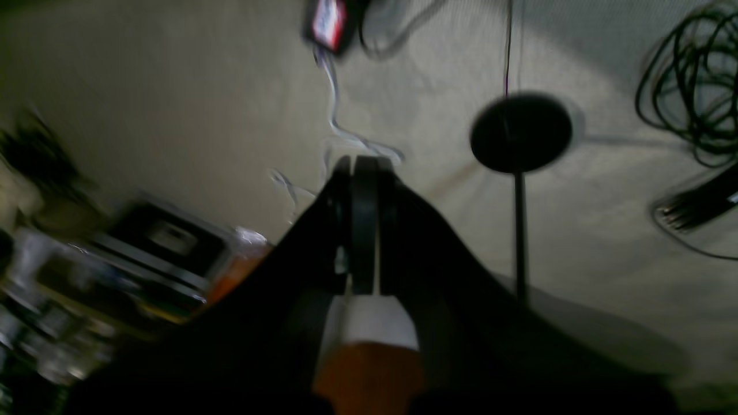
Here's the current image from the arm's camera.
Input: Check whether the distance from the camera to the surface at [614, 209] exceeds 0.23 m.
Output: Yep.
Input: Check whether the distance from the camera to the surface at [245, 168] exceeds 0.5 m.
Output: Nope.
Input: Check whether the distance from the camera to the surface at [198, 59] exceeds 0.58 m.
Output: Nope.
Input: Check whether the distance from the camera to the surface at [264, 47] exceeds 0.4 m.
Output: Nope.
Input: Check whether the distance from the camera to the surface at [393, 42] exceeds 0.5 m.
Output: Nope.
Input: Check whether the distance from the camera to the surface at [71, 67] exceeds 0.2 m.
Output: Yep.
